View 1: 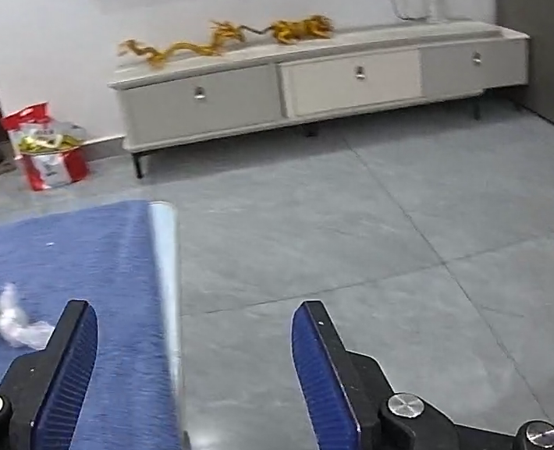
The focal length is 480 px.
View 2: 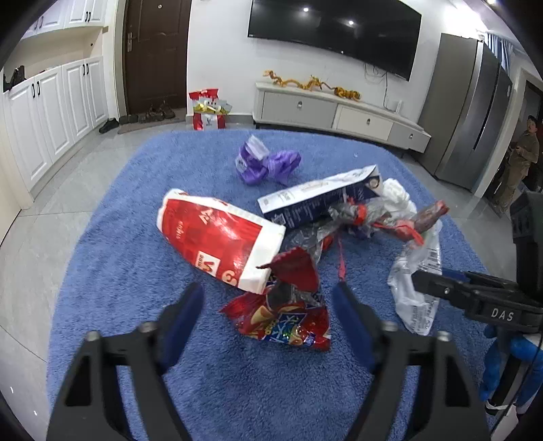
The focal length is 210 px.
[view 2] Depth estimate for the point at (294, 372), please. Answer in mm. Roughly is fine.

Roughly 125 mm

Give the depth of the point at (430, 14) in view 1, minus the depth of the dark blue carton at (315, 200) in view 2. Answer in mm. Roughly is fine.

1796 mm

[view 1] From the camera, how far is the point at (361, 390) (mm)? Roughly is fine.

Roughly 87 mm

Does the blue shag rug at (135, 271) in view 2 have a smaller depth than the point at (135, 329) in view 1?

Yes

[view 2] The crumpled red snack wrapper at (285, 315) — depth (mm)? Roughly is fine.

Roughly 120 mm

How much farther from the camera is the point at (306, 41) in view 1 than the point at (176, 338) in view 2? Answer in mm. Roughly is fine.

1792 mm

